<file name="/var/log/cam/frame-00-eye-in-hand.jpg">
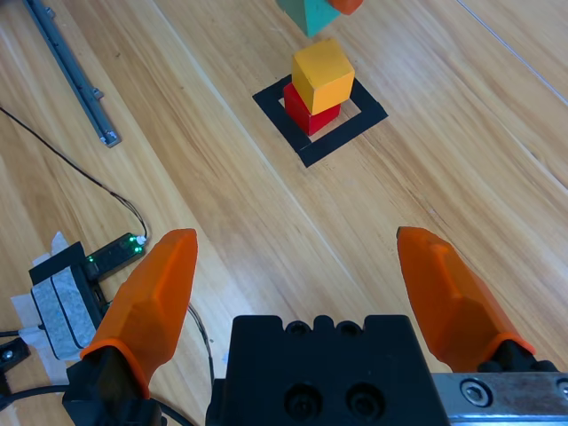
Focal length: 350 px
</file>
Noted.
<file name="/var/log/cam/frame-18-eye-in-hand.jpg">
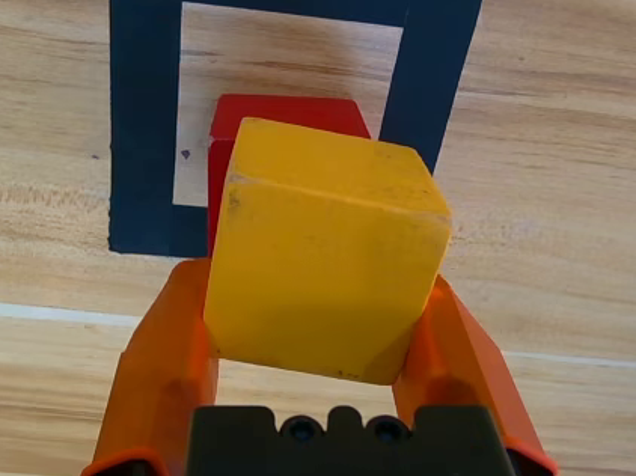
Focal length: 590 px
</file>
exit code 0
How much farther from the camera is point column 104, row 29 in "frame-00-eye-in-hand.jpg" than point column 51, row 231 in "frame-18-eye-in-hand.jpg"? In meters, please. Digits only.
0.215
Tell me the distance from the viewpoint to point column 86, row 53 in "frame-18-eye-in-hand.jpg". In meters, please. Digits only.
0.165
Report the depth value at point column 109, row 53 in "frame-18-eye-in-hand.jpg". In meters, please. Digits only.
0.165
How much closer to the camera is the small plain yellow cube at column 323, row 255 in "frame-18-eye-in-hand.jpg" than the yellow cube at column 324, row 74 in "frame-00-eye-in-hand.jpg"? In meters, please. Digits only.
0.172
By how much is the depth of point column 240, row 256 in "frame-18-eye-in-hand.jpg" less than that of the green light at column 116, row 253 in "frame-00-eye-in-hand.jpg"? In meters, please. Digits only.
0.213
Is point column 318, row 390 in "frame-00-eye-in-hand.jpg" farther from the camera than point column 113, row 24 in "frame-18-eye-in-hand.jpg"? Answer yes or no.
no
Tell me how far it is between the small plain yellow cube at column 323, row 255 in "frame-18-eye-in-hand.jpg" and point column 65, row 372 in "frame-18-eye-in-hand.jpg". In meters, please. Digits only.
0.155
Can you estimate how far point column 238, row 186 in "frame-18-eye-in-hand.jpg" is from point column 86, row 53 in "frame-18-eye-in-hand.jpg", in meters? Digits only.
0.091
